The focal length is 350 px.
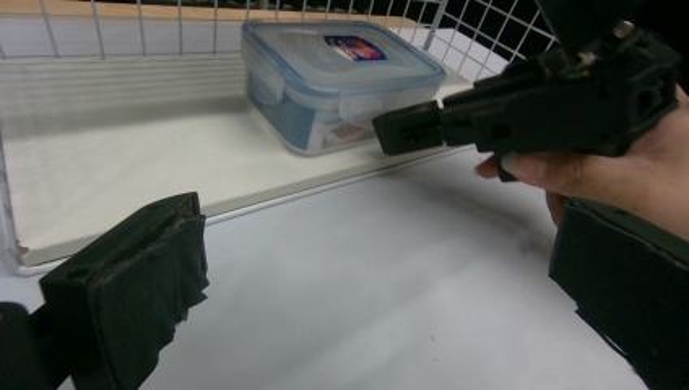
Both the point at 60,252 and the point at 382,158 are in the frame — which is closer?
the point at 60,252

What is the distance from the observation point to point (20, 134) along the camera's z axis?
0.580 feet

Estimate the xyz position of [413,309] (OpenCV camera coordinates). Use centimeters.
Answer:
(3.5, 5.8, 18.0)

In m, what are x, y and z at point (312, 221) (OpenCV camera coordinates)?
(-0.018, 0.015, 0.205)

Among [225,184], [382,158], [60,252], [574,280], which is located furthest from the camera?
[382,158]

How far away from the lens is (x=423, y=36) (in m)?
0.49

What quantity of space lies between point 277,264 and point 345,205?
62 millimetres

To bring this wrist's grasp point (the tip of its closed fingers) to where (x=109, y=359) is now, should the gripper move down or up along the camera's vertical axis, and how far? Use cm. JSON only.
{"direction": "down", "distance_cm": 1.9}

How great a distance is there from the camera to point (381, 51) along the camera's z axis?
242mm

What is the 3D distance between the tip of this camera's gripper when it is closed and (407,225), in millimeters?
114

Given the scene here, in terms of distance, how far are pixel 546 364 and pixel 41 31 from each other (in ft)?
1.24

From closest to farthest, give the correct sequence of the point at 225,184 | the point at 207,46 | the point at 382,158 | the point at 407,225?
1. the point at 225,184
2. the point at 407,225
3. the point at 382,158
4. the point at 207,46

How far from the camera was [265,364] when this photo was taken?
0.14 metres

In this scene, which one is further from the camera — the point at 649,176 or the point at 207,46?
the point at 207,46

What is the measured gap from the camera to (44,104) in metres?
0.20

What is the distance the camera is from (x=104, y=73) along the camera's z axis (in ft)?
0.76

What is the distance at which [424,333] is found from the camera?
6.75 inches

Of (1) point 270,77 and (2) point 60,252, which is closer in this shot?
(2) point 60,252

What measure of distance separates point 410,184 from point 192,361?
6.83 inches

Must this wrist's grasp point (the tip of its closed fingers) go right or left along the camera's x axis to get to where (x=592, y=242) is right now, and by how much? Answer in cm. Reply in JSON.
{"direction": "right", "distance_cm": 4.5}

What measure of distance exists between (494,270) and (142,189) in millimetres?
201

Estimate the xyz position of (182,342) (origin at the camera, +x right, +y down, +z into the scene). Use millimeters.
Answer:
(-65, 59, 141)

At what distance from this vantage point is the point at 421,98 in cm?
24.1

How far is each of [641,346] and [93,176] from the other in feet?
0.69

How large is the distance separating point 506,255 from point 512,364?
7.3 cm

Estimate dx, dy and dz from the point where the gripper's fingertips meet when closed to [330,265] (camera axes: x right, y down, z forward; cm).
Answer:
(-1.7, 3.0, 7.3)

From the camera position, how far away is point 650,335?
0.07 meters
